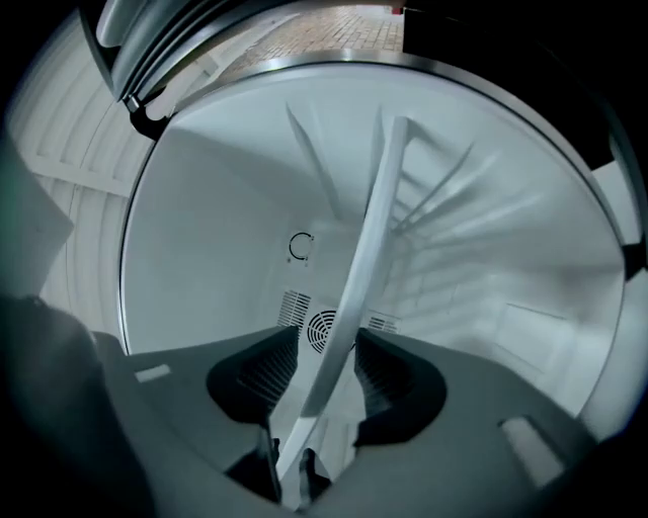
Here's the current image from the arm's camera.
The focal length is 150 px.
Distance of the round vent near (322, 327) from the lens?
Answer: 22.4cm.
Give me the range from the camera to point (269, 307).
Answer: 24.5cm.
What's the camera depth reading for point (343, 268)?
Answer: 22.8cm.
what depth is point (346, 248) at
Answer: 22.8cm.
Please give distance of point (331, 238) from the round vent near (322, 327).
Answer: 14.0cm.
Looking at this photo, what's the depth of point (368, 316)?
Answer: 21.9cm.
